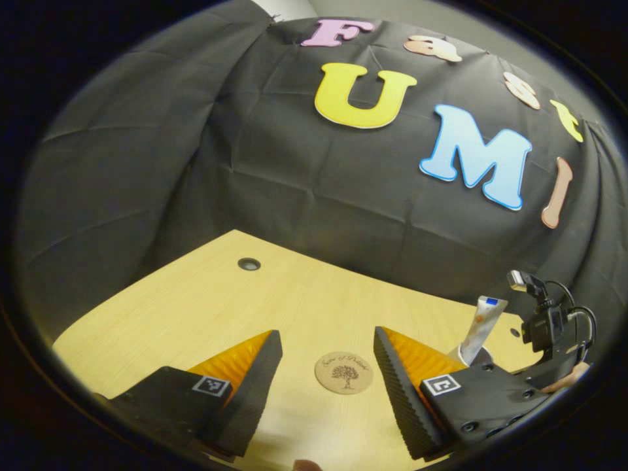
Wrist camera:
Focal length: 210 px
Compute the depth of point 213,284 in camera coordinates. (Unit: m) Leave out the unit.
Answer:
0.407
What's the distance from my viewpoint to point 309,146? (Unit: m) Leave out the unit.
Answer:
0.687
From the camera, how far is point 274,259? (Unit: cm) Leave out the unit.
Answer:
59.2
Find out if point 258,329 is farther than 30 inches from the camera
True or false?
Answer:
false
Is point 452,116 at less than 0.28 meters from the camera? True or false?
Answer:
false
